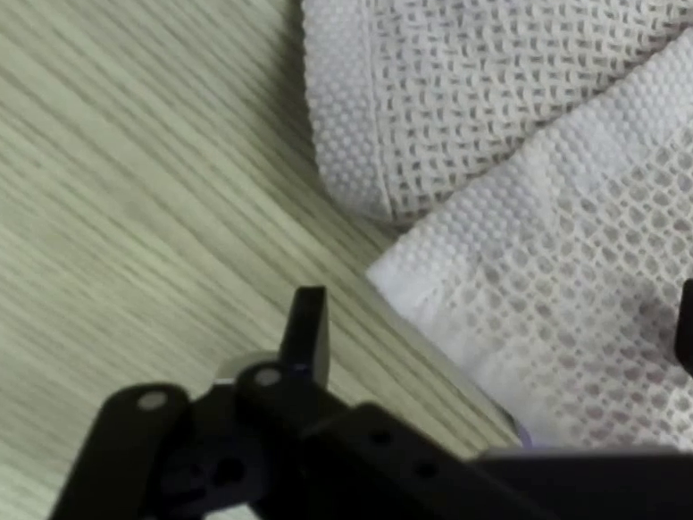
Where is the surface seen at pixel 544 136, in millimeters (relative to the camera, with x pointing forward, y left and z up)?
(160, -50, 31)

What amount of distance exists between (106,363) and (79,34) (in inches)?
3.16

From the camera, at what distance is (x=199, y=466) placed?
0.106 meters

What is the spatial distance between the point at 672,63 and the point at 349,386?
0.126m

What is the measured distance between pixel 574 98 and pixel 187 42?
0.325 ft

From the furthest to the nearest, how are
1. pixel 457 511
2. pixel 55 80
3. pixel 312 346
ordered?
pixel 55 80, pixel 312 346, pixel 457 511

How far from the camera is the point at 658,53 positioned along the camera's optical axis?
0.165m

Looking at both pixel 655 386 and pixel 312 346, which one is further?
pixel 655 386

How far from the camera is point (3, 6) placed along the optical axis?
148mm

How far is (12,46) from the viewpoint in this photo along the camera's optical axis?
0.492 feet

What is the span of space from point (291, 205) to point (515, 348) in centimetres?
7.1

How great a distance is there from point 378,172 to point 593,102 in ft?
0.189

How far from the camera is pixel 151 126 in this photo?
16.4 cm

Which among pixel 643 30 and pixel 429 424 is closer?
pixel 643 30

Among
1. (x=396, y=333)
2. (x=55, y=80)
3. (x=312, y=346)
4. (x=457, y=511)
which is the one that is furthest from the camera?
(x=396, y=333)

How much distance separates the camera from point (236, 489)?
0.360 feet

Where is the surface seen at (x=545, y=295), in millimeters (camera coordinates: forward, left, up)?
(162, -50, -9)

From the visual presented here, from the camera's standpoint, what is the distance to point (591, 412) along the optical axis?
0.165 meters

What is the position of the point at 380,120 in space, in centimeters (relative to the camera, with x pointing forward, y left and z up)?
(16.0, -0.9, 3.5)

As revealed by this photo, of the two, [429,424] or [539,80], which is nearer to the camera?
[539,80]

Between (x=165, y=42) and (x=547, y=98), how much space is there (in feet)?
0.317

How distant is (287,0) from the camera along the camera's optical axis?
171 mm

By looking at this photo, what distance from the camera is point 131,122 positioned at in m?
0.162
